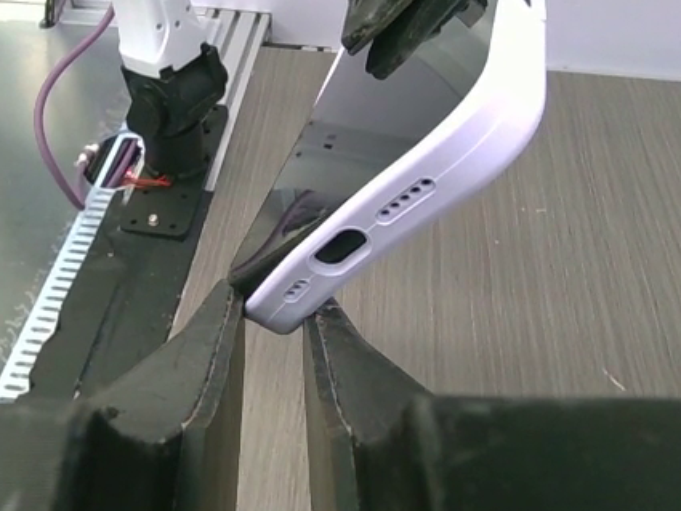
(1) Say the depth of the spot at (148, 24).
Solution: 48.9 centimeters
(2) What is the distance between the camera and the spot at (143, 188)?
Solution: 62.7 centimeters
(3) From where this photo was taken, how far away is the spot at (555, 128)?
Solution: 72.3 centimeters
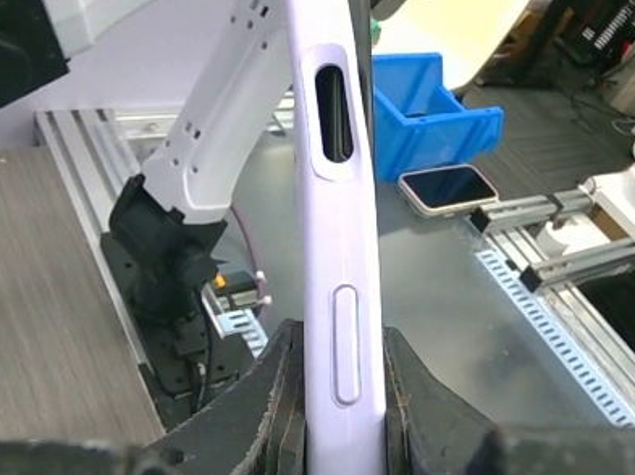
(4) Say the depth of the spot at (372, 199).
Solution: 10.3 centimeters
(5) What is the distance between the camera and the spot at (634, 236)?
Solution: 95.2 centimeters
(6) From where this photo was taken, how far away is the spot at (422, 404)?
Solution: 9.1 centimeters
